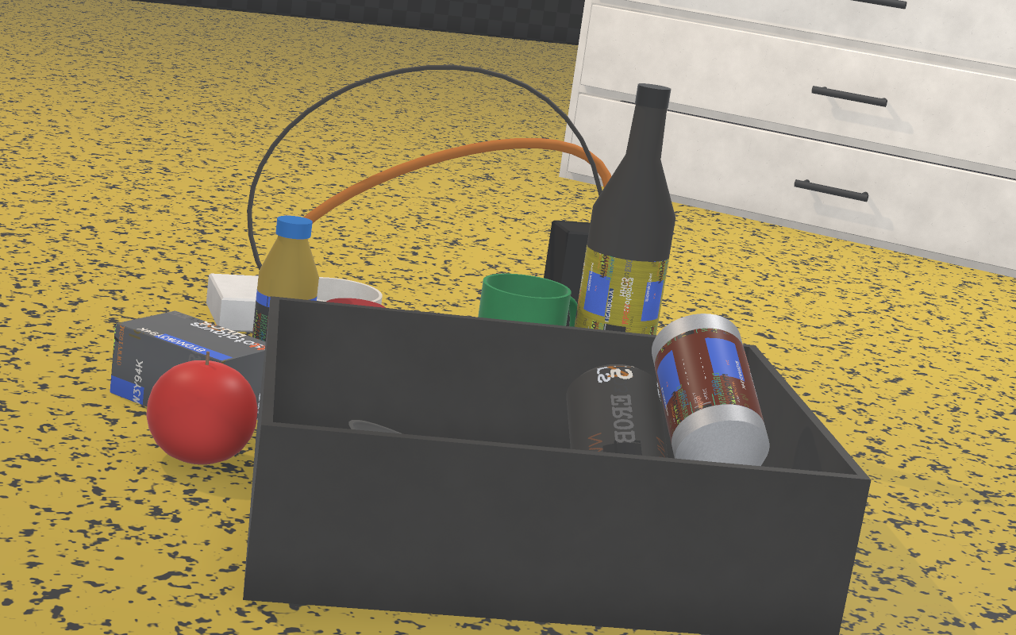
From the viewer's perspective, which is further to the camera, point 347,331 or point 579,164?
point 579,164

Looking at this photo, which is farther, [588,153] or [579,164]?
[579,164]

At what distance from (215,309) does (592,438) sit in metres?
0.605

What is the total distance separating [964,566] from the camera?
4.302 ft

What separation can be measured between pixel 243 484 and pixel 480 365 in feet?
0.721

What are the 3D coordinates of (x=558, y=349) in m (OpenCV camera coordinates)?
(0.041, 0.026, 1.370)

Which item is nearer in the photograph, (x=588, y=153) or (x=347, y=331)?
(x=347, y=331)

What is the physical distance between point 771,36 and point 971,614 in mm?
1407

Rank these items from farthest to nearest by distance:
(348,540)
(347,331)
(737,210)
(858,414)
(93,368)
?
(737,210) > (858,414) > (93,368) > (347,331) > (348,540)

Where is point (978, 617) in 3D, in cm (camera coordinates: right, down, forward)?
(34.1, 21.7, 122.0)

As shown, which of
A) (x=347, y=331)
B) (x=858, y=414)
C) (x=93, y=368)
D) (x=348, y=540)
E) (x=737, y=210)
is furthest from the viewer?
(x=737, y=210)

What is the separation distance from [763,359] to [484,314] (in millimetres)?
287

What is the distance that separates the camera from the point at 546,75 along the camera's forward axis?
12.816 ft

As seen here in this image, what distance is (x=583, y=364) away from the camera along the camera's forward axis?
1.376 metres

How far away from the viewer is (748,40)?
2495mm

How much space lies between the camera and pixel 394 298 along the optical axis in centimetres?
183.7

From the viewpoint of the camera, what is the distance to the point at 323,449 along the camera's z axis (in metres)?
1.061

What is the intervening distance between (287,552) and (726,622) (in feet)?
0.973

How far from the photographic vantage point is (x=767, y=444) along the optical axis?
116.7cm

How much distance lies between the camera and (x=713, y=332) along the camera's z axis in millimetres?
1210

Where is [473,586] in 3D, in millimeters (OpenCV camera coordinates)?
(-23, 175, 1099)

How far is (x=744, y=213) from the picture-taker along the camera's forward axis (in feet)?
8.398

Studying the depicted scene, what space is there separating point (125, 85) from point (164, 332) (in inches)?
65.09
